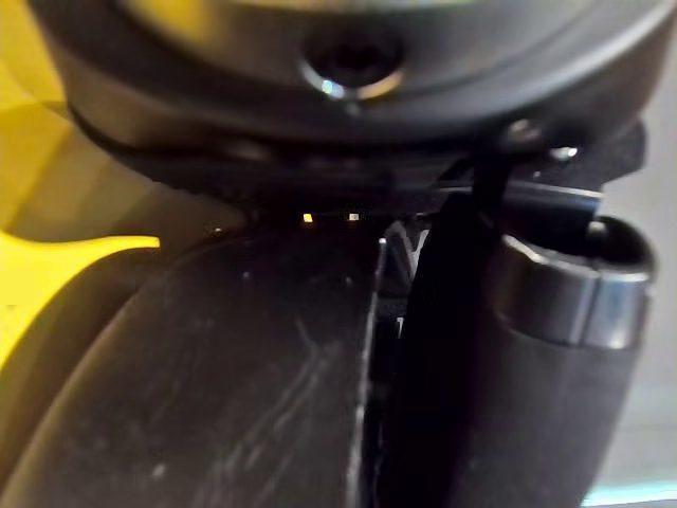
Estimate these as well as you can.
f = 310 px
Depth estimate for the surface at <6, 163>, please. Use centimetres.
9.0 centimetres
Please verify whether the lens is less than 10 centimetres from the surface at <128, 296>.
Yep
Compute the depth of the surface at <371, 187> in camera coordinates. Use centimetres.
6.4 centimetres
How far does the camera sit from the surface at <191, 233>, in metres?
0.092 metres
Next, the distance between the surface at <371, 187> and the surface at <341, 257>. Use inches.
0.6 inches
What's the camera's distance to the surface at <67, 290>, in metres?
0.071 metres
